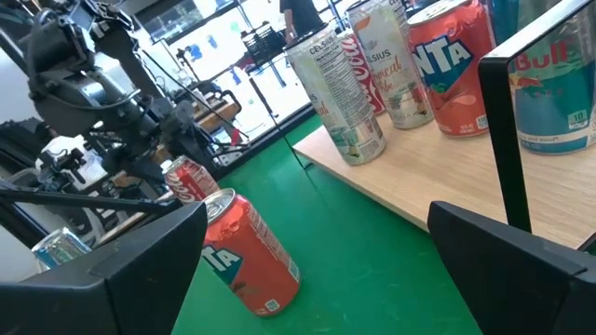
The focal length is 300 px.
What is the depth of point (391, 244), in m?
0.30
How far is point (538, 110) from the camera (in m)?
0.21
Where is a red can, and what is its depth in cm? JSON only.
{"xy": [245, 255], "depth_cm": 26.2}
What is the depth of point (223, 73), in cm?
289.8
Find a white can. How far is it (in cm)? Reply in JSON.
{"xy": [315, 54], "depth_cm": 29.2}
